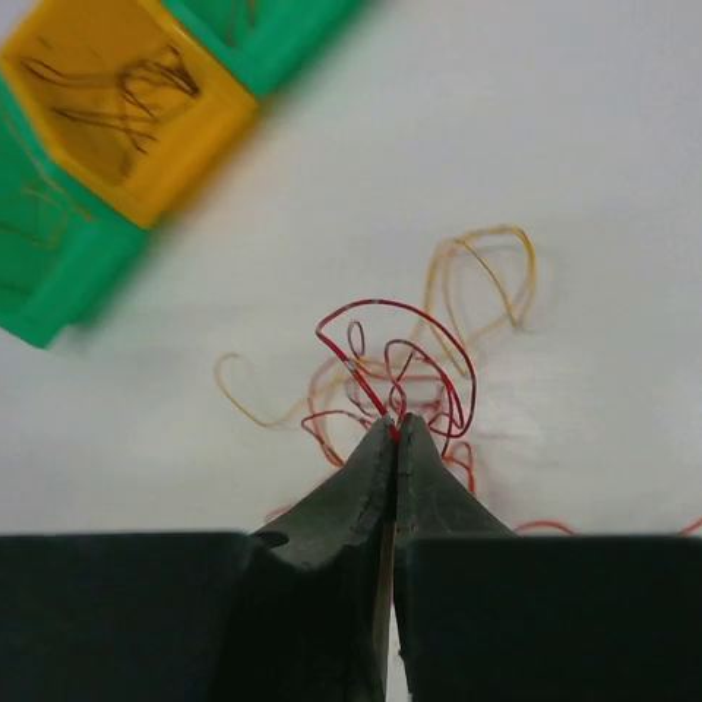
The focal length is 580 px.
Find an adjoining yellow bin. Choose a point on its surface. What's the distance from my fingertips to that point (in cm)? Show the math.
Where the fingertips would meet: pixel (401, 430), depth ≈ 14.9 cm
Adjoining yellow bin: pixel (127, 103), depth ≈ 46.7 cm
Ahead = object depth - fingertip depth = 46.7 - 14.9 = 31.8 cm
Right of the fingertips ≈ -23.5 cm
Down from the fingertips ≈ -22.6 cm
Straight-line distance = √(ahead² + right² + down²) = √(31.8² + (-23.5)² + (-22.6)²) = 45.5 cm
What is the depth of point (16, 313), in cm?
40.8
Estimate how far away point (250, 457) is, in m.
0.359
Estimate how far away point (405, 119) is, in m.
0.365
